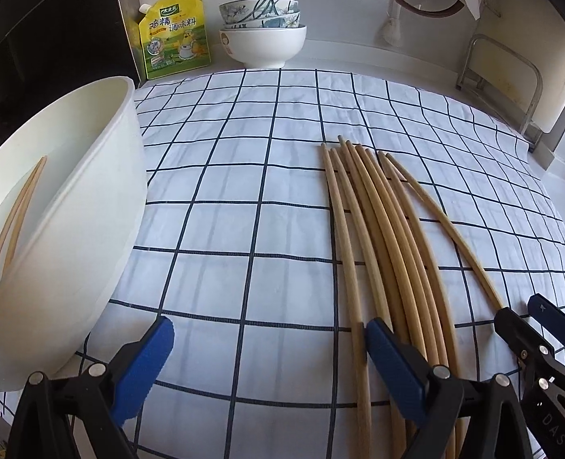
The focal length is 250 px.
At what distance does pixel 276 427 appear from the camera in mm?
84

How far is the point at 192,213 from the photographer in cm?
15.6

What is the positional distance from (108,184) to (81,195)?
0.02m

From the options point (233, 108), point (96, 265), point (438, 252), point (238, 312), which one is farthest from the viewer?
point (233, 108)

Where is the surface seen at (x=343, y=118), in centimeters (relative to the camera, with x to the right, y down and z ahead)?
(6.3, -11.4, 23.2)

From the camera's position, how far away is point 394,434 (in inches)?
3.07

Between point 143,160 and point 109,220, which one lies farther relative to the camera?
point 143,160

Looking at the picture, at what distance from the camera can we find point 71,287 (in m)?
0.07

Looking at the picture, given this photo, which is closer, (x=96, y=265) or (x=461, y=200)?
(x=96, y=265)

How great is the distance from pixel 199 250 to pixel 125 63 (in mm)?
410

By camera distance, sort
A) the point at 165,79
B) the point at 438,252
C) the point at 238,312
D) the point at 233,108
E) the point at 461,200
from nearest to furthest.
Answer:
the point at 238,312, the point at 438,252, the point at 461,200, the point at 233,108, the point at 165,79

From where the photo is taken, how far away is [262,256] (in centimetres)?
13.7

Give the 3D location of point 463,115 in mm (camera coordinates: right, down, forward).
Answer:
(258, -169, 255)

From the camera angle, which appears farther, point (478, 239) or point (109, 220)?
point (478, 239)

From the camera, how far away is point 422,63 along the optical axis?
371mm

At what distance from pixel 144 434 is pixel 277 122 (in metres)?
0.26

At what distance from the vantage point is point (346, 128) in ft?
0.72

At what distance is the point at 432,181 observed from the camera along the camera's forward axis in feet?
0.59

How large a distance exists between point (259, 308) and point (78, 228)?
9.3cm

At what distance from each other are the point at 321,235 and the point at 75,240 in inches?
5.03

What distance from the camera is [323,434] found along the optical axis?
3.23 inches

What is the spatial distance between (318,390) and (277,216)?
0.10 meters

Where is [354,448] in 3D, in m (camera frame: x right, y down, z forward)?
(0.035, 0.098, 0.077)
